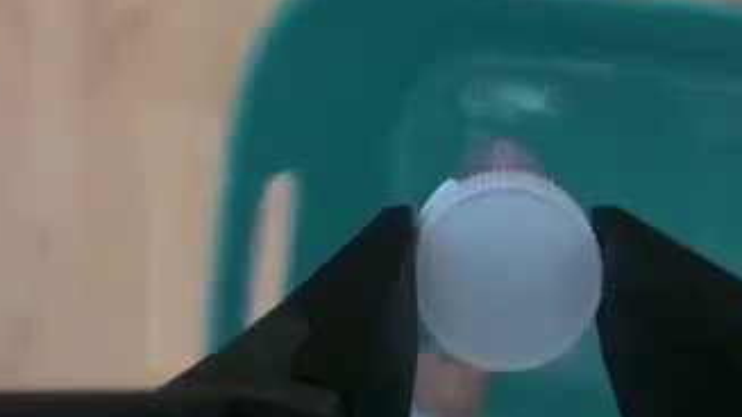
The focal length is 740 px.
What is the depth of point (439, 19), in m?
0.171
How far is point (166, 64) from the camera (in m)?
0.227
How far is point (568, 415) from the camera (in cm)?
20.5
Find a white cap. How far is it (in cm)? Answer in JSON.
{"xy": [509, 259], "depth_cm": 9.8}
